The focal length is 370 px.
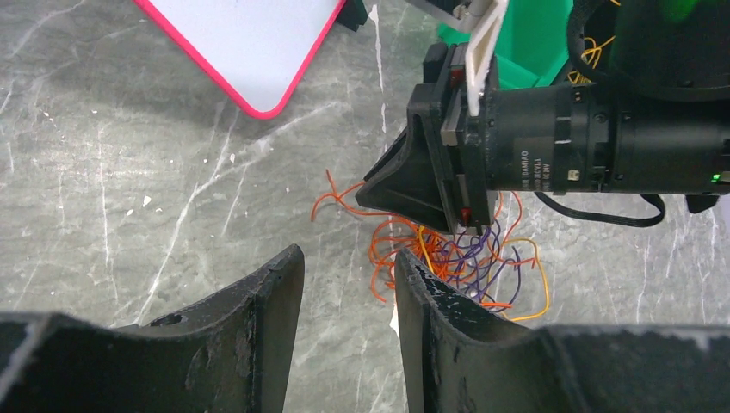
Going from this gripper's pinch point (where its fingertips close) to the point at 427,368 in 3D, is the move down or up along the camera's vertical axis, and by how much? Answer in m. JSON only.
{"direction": "down", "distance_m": 0.019}

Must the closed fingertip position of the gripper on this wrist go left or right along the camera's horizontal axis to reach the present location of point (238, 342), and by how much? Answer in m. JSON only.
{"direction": "left", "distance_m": 0.020}

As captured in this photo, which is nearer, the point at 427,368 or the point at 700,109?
the point at 427,368

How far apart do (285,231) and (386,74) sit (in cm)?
18.9

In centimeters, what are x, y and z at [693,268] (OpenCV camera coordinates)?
(46.1, 8.4, 51.4)

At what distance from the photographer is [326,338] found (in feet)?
0.945

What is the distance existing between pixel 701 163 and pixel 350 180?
23.1 centimetres

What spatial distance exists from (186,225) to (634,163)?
270 mm

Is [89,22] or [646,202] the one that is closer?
[89,22]

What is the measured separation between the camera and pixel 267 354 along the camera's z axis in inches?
3.90

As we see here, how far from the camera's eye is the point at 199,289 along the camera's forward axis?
0.260 meters

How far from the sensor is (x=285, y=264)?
0.393 ft

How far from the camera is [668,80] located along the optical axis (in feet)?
0.455

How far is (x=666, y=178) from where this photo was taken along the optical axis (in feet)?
0.541

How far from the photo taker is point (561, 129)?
17.4 centimetres

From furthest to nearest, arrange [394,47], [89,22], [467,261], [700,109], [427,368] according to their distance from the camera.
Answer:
[394,47]
[467,261]
[89,22]
[700,109]
[427,368]

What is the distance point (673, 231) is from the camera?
515mm

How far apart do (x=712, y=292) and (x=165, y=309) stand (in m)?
0.684

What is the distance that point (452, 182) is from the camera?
20.5 centimetres

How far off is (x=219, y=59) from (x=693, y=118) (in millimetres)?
259

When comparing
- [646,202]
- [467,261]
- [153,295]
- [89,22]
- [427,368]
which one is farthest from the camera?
[646,202]

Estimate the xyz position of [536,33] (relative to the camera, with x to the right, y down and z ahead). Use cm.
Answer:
(19.8, -20.1, 42.1)

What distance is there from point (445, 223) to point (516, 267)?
0.598 feet

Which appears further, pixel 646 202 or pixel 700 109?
pixel 646 202

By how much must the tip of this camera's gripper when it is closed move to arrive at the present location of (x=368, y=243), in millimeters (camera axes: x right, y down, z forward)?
(9, 13, 171)

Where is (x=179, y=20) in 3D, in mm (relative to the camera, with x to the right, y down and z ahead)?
(-110, -112, 219)

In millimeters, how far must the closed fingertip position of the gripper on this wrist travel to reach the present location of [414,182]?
95
